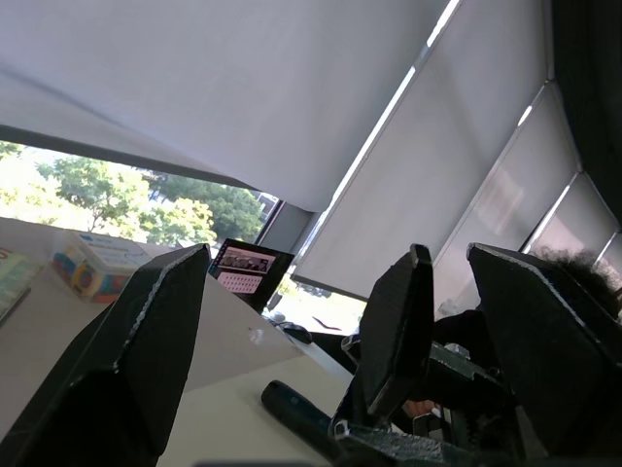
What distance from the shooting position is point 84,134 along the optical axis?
1.967ft

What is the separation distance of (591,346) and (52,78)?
2.179 ft

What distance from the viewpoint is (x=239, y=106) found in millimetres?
835

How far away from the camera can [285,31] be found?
2.772 ft

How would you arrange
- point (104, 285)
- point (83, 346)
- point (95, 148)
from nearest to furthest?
point (83, 346)
point (104, 285)
point (95, 148)

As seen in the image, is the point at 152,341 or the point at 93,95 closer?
the point at 152,341

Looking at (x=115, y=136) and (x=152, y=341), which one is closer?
(x=152, y=341)

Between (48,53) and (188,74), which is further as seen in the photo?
(188,74)

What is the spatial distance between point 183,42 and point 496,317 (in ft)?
2.439

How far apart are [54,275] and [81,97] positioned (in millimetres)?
278

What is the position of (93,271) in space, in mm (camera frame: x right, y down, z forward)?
(-261, 51, 464)

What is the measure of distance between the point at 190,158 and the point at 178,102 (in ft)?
0.374

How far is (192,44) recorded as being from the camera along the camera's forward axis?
701 mm

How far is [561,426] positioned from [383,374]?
0.154ft

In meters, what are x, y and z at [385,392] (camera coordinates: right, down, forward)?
(0.021, 0.045, 0.107)

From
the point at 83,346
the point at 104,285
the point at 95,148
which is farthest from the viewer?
the point at 95,148

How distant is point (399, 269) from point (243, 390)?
46.9cm

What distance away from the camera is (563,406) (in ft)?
0.217

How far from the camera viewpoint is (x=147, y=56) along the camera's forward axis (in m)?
0.639

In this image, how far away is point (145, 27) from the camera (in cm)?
61.8

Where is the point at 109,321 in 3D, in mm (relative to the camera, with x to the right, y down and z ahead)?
(-34, 16, 65)

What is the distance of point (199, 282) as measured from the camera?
98 millimetres

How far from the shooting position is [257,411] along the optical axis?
1.621ft
